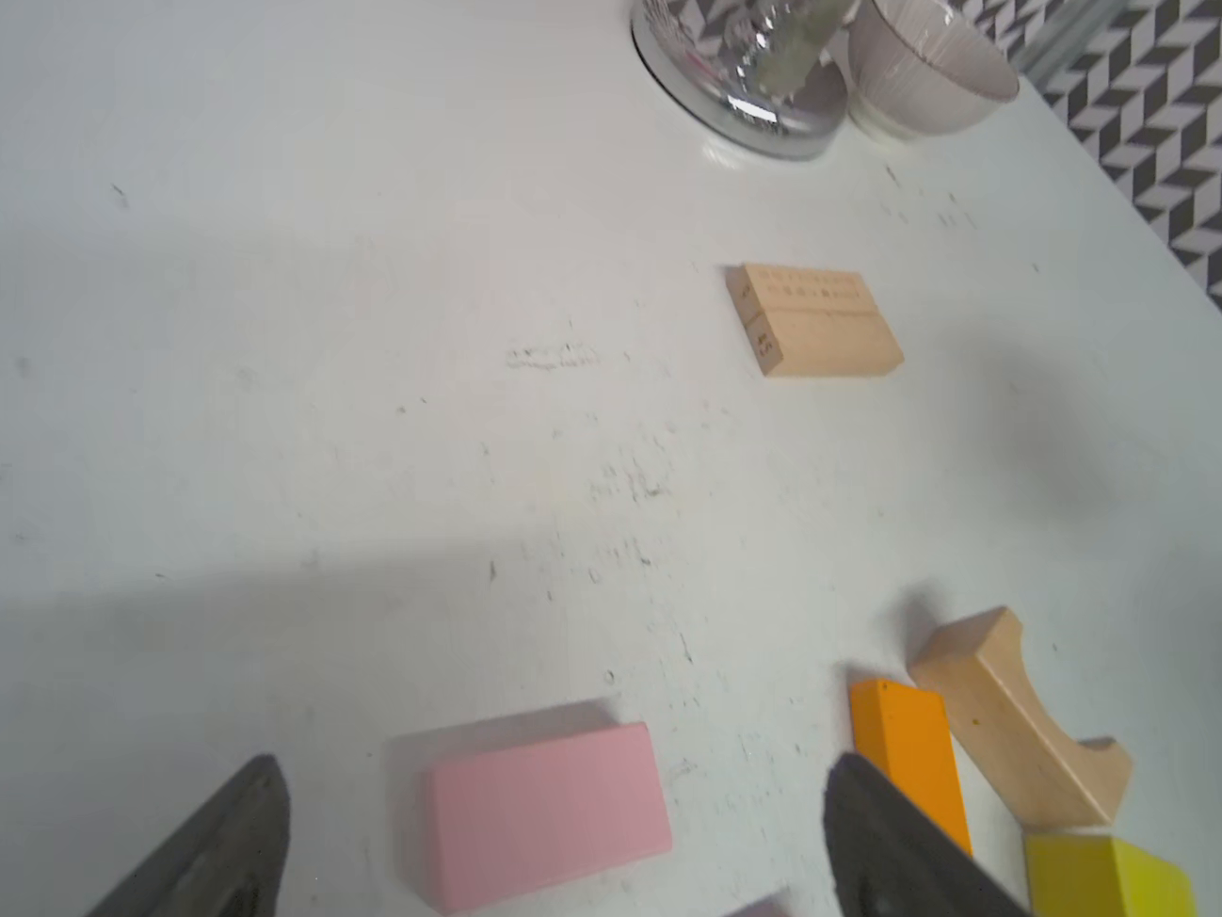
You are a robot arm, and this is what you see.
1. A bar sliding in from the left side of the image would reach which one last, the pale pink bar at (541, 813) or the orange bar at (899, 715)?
the orange bar
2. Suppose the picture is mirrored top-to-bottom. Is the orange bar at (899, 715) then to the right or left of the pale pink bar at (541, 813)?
right
